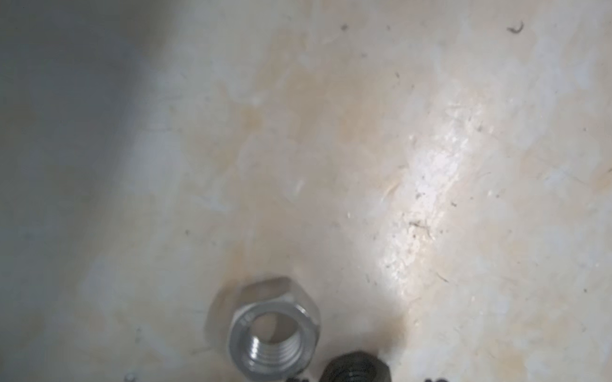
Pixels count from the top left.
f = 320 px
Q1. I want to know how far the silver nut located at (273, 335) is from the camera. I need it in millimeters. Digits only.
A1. 90

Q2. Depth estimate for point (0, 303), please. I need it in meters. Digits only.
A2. 0.089

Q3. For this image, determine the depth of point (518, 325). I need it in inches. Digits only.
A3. 4.0

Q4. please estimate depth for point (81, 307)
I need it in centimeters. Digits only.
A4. 9.0

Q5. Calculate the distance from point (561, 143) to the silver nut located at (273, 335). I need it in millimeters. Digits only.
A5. 105

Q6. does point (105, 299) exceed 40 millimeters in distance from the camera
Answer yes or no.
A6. Yes

